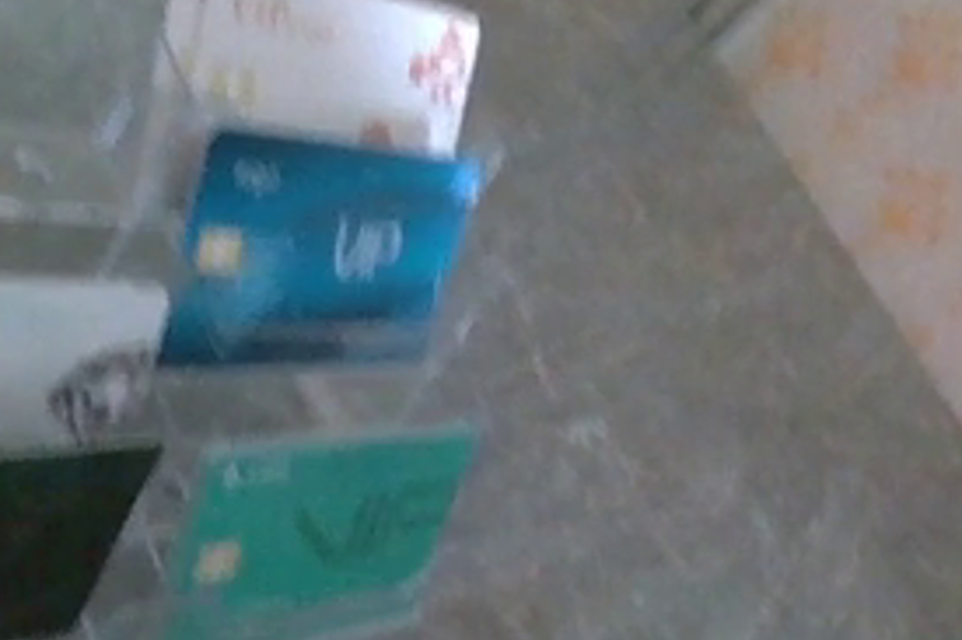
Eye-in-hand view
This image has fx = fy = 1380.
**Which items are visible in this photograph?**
Several cards in white, blue, green and a very dark colour, clear plastic sleeves, a grey mottled surface and a pale area with orange marks are visible.

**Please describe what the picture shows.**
The picture is a blurry view of several bank-style cards in clear plastic pockets, lying on a mottled grey surface.

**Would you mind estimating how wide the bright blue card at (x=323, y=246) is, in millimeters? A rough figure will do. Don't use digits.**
fifty-two millimetres

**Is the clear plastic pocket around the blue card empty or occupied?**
Occupied by the card

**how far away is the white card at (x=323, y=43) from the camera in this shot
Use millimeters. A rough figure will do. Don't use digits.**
three hundred four millimetres

